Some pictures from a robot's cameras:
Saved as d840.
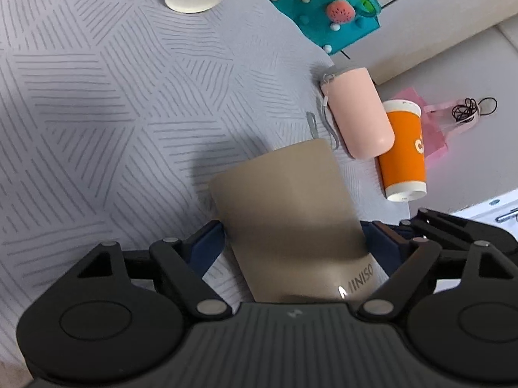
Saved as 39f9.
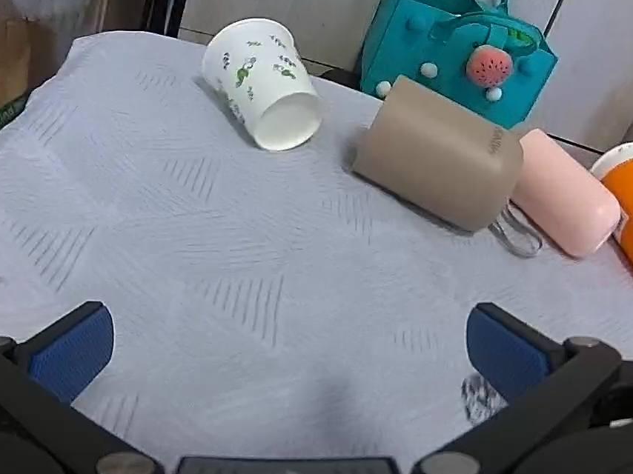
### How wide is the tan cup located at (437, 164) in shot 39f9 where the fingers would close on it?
2.8 inches.

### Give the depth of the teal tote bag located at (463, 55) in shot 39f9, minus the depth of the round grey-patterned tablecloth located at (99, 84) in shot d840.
27.0 inches.

